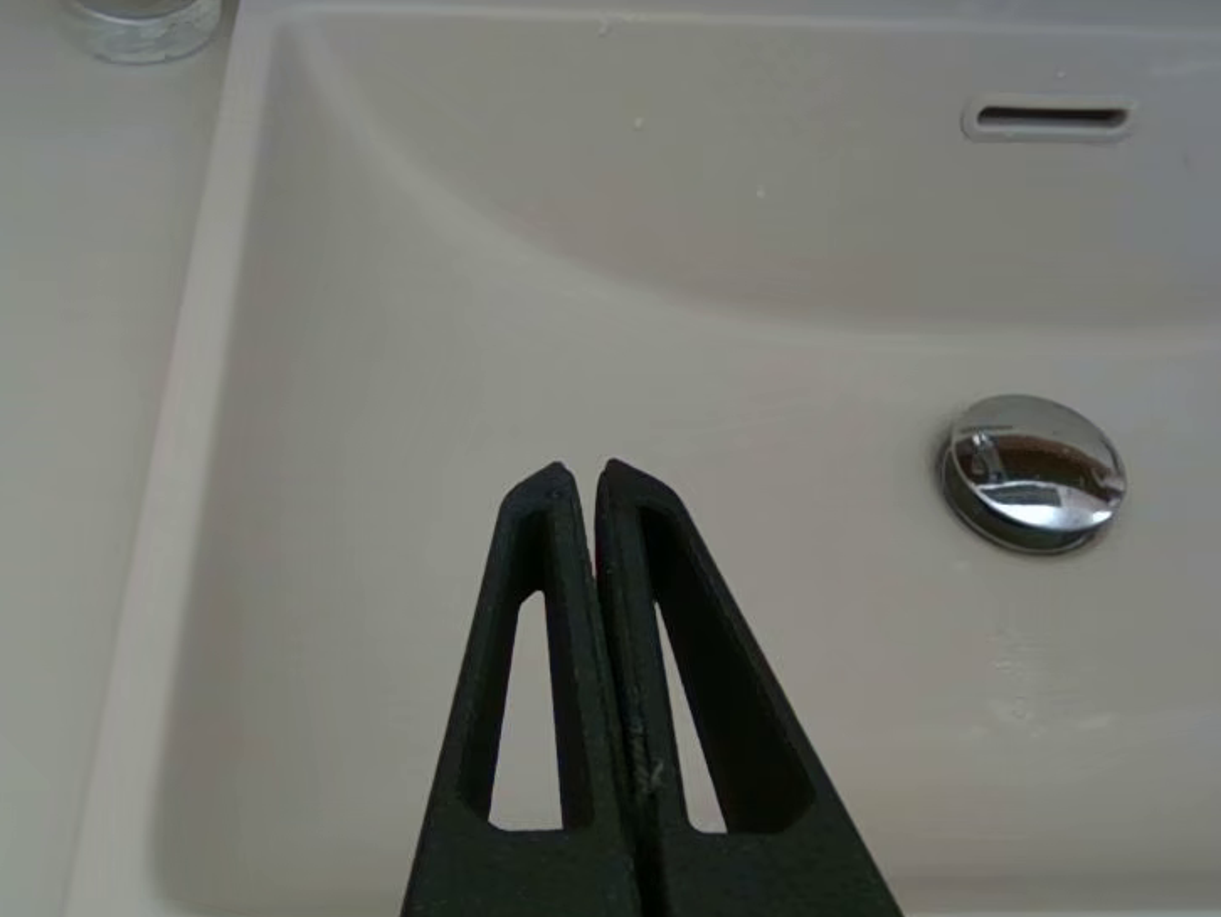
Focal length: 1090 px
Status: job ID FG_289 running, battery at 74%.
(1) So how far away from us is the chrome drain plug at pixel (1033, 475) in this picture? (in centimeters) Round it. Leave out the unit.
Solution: 43
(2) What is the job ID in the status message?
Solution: FG_289
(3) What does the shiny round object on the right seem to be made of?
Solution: Chrome or polished metal
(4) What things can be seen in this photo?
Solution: Sink basin, drain plug, overflow slot, black gripper fingers, part of a clear container
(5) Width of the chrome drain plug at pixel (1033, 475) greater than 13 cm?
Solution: no
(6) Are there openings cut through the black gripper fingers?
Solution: Yes, each finger has an opening through it.
